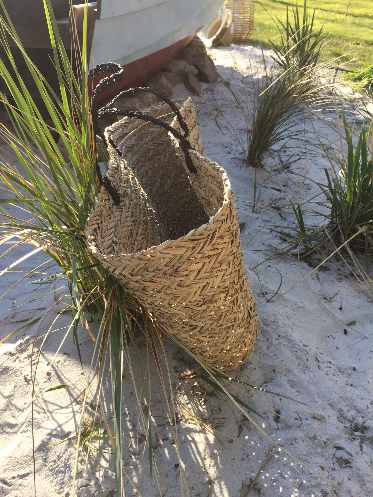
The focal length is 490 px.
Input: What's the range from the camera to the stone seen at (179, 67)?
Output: 199.6 cm from the camera.
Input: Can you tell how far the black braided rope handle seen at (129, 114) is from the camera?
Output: I'd say 76.7 cm.
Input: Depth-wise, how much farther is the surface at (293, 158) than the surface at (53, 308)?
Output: Around 50.5 cm, I think.
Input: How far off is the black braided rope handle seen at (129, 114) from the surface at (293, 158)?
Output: Around 80.9 cm, point to point.
